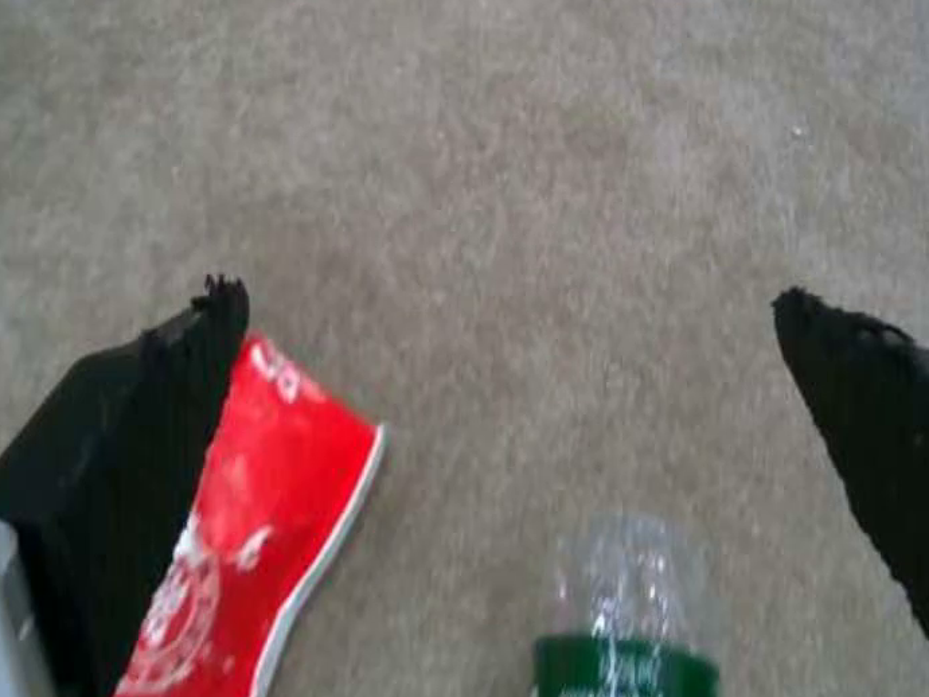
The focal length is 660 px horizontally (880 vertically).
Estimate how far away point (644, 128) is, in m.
0.392
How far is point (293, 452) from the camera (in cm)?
23.2
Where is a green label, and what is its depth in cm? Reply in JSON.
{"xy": [597, 685], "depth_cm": 18.9}
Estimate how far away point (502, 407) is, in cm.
29.2
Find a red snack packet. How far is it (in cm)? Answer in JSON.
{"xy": [293, 456], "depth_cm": 23.2}
